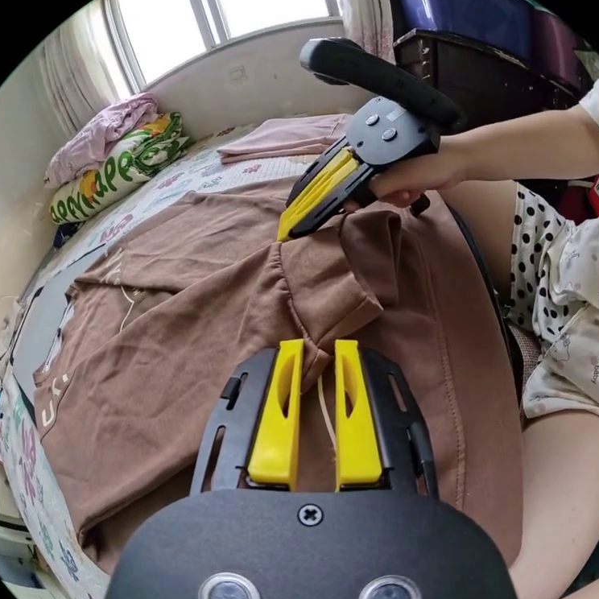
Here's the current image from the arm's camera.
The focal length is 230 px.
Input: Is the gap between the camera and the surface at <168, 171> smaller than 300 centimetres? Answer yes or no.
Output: yes
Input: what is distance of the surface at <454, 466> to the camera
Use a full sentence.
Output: From the viewpoint of this photo, the surface at <454, 466> is 14 centimetres away.
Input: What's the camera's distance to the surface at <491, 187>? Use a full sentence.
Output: From the viewpoint of this photo, the surface at <491, 187> is 36 centimetres away.
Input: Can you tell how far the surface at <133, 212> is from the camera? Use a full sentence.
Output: Along the camera's viewing axis, the surface at <133, 212> is 96 centimetres out.
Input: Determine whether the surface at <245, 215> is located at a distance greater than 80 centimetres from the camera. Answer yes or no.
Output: no
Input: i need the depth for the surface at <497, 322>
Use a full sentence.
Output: Measured from the camera, the surface at <497, 322> is 22 centimetres away.
